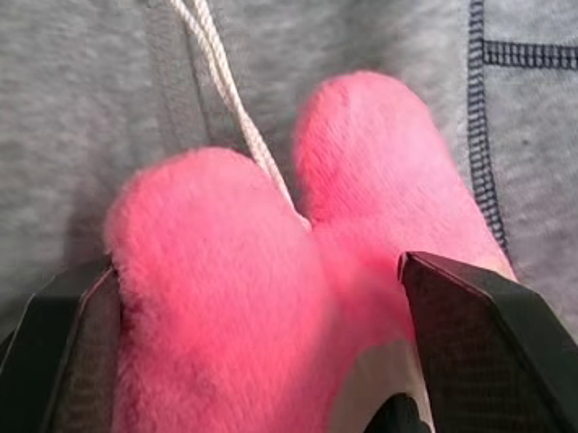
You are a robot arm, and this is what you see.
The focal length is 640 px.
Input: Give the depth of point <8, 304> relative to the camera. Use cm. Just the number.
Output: 8.8
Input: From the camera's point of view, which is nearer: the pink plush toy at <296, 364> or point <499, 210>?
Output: pink plush toy at <296, 364>
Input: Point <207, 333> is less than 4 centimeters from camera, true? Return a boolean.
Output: False
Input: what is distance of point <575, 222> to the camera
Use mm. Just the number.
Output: 148
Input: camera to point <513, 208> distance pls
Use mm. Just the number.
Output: 149
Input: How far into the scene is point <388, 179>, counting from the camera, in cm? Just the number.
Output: 11.3
